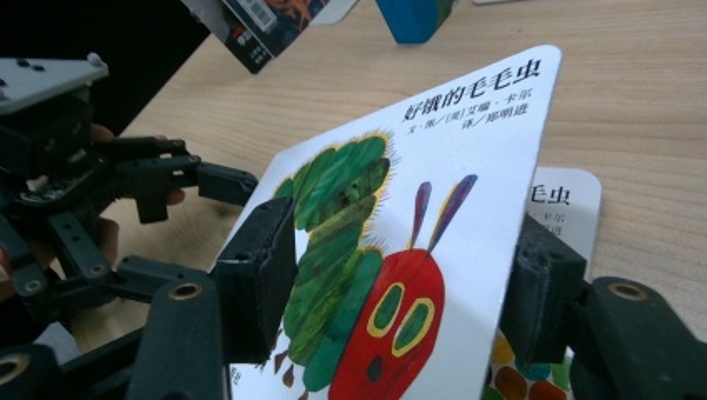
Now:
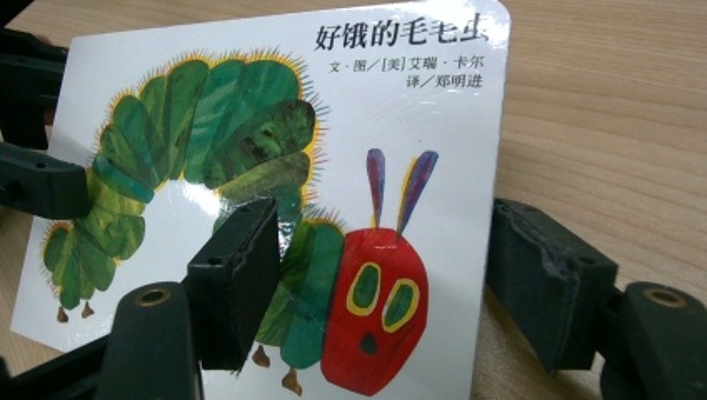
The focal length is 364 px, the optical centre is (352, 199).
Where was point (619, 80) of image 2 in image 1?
[682, 109]
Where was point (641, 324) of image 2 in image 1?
on the gripper
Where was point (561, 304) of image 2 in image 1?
on the gripper
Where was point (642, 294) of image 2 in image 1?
on the gripper
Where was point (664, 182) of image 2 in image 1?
out of view
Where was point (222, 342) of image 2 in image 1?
on the gripper
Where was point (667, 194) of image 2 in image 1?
out of view
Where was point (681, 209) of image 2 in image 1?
out of view
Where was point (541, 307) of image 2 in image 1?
on the gripper
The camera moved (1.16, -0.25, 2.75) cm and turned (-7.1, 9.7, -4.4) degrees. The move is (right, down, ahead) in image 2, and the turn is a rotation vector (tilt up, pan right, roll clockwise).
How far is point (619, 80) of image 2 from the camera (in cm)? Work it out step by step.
In image 1: (682, 109)
Lens distortion: small
With the camera's turn undone = (682, 109) rotated by (7.1, -9.7, 4.4) degrees = (599, 95)
Disparity in x = 599 − 619 = -20 px
Pixels from centre = 599 − 352 = 247 px
Depth = (focal length × move right − pixels from centre × move ahead) ÷ disparity = (364 × 1.16 − 247 × 2.75) ÷ (-20) = (422.24 − 679.25) ÷ (-20) = -257.01 ÷ (-20) = 12.9 cm
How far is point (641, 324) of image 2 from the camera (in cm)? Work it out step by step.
In image 1: it moves with the camera, so can't triangulate
Depth by eye ≈ 5.2 cm
